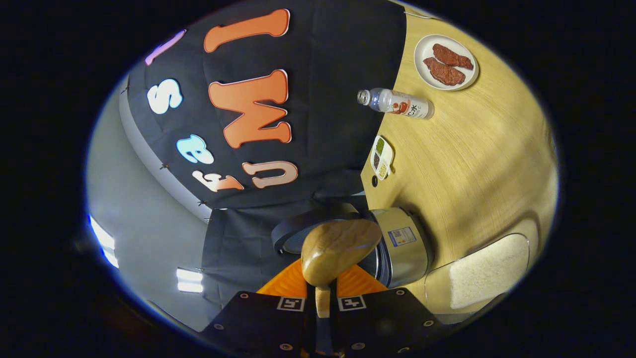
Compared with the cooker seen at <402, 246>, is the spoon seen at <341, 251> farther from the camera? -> Nope.
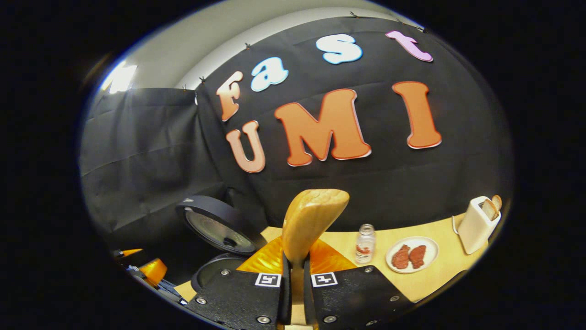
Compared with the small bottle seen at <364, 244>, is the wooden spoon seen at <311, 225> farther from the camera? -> Nope.
